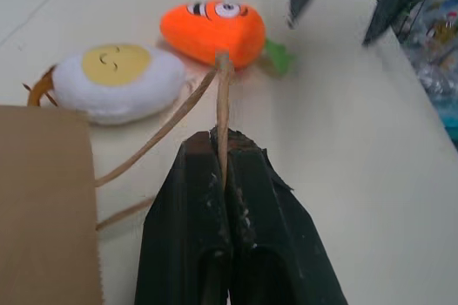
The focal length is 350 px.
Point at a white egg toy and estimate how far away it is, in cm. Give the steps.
Position in the image: (120, 83)
Endpoints: (37, 84), (183, 84)
Size in the image = 183 - 37 = 146 px
Physical size ≈ 10.4 cm
Depth = focal length · physical size / size in the image = 350 · 10.4 / 146 = 24.9 cm
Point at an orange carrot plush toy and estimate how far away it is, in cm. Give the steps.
Position in the image: (203, 30)
Endpoints: (160, 26), (265, 37)
Size in the image = √((265 - 160)² + (37 - 26)²) = 106 px
Physical size ≈ 9.0 cm
Depth = focal length · physical size / size in the image = 350 · 9.0 / 106 = 29.7 cm
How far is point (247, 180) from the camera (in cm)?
6.7
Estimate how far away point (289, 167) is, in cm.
21.8
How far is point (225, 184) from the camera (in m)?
0.07
